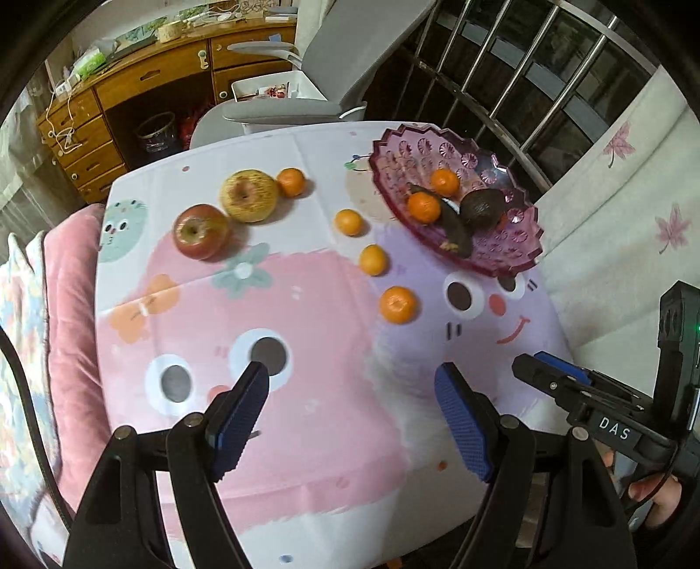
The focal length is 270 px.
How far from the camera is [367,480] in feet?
0.771

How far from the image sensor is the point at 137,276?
265 mm

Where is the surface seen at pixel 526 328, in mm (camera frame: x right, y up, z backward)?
(262, -47, -333)

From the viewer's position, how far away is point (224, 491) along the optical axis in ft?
0.669

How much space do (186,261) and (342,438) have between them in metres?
0.272

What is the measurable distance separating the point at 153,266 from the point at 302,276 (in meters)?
0.197

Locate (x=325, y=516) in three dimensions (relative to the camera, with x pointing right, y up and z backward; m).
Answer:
(-0.024, -0.231, -0.213)

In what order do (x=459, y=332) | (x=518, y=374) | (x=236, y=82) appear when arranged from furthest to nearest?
1. (x=236, y=82)
2. (x=459, y=332)
3. (x=518, y=374)

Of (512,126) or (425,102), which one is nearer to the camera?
(512,126)

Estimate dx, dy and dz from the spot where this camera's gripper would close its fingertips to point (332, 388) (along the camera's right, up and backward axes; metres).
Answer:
(-0.016, -0.060, -0.135)

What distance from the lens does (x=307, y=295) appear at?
0.974 ft

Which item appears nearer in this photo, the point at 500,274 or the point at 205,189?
the point at 500,274

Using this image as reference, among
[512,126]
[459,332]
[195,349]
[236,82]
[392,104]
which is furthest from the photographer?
[392,104]

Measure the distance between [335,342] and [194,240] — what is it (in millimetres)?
188

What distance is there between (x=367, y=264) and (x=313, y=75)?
0.738 metres

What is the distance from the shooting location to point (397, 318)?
280 mm

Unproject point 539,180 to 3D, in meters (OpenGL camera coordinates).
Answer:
(0.387, 0.236, -0.405)

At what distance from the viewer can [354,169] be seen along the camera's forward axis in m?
0.380

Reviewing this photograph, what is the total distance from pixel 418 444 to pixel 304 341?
17.1cm

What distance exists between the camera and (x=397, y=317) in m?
0.279

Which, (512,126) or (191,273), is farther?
(512,126)

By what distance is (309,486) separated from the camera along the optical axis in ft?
0.734

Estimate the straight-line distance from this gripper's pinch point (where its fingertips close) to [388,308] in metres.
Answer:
0.156

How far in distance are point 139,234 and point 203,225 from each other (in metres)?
0.141

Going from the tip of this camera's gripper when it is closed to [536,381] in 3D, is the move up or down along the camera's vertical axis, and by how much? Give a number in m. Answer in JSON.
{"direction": "down", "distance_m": 0.023}

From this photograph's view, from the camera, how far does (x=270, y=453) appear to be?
0.756 feet

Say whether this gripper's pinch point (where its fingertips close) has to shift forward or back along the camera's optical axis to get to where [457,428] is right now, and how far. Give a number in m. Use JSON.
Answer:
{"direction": "back", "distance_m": 0.047}
